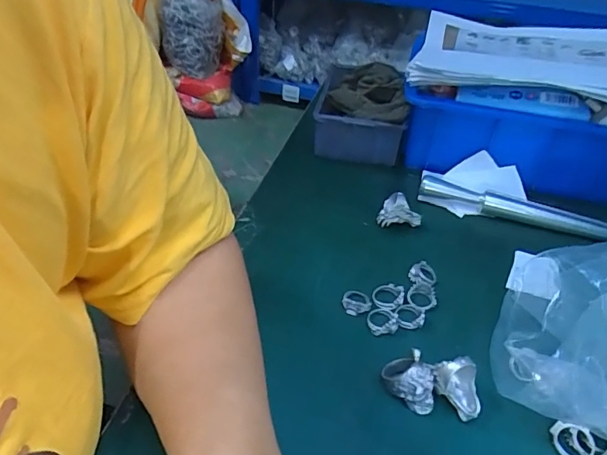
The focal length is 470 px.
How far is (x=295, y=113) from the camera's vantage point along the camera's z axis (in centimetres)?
239.7

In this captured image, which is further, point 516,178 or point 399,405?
point 516,178

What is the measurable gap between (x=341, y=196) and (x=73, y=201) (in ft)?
1.047

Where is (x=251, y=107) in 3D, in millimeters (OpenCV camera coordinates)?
(-269, -617, 2452)

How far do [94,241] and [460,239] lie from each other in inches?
13.04

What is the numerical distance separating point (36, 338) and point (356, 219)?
31.6cm

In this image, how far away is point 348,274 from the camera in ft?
1.263

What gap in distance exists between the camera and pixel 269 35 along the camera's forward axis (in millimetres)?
2614

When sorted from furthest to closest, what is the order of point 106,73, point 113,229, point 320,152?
point 320,152
point 113,229
point 106,73

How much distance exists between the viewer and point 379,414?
298 millimetres

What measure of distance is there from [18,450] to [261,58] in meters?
2.644

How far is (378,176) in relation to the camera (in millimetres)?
504

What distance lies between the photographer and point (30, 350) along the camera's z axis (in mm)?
175

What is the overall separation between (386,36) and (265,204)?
2306 mm

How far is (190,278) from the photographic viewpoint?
0.889 ft

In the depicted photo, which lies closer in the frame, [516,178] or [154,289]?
[154,289]

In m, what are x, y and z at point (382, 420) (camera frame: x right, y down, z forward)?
(0.049, 0.121, 0.296)

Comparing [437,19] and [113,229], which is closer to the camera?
[113,229]

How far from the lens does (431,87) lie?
472mm

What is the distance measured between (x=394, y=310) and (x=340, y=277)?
0.170 feet

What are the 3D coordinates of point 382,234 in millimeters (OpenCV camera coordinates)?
(72, 7, 431)

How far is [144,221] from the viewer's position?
0.719 ft

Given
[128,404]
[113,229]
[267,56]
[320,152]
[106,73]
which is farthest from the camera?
[267,56]
